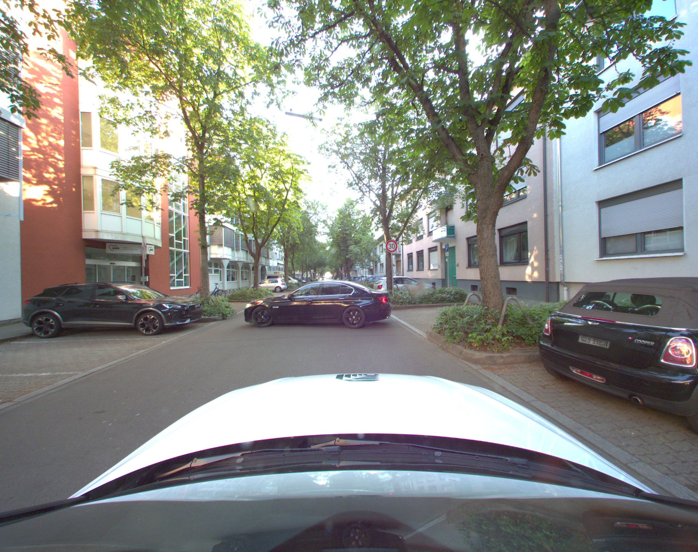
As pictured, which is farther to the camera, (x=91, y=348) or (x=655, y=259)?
(x=655, y=259)

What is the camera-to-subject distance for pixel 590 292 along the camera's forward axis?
3.48 metres

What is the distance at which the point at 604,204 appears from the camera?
8.59 m

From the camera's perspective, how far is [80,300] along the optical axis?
749 centimetres

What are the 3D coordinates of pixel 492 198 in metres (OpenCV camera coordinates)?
(2.60, -1.41, 4.89)

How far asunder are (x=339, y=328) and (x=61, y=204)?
42.5 ft

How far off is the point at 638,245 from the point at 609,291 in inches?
277

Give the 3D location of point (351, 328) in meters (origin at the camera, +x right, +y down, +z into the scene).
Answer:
(-0.06, 1.56, 7.66)

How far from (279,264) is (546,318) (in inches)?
2254

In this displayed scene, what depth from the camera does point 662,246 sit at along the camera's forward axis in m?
7.24

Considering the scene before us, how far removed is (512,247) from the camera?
1365 cm

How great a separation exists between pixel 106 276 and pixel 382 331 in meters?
18.0

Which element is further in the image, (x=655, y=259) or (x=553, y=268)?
(x=553, y=268)

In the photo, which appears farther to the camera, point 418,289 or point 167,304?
point 418,289

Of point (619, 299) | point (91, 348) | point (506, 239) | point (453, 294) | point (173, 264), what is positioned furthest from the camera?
point (173, 264)

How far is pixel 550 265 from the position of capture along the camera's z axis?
10.6 metres

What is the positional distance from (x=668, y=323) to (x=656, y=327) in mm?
96

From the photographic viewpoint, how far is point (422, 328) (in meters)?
7.41

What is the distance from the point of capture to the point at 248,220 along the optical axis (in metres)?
18.6

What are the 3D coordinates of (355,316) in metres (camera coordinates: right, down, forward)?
(0.05, 1.25, 7.82)

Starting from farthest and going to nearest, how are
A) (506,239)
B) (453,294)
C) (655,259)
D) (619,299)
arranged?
1. (506,239)
2. (453,294)
3. (655,259)
4. (619,299)

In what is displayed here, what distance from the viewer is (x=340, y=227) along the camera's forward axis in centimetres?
3708

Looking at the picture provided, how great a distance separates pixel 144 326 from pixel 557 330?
9.76 metres
